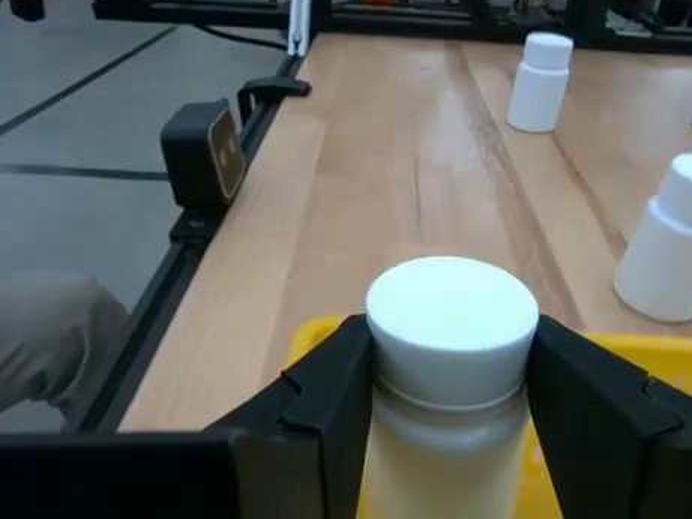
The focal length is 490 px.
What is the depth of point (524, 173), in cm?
34.3
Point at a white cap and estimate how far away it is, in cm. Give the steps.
Location: (451, 309)
Opposite edges: (373, 334), (533, 334)
Apparent span = 533 - 373 = 160 px
True span ~ 3.1 cm
Distance = focal length * true span / apparent span = 490 * 3.1 / 160 = 9.5 cm
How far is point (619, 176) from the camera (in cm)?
35.0
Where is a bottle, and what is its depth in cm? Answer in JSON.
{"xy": [688, 234], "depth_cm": 20.3}
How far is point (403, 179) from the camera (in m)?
0.325
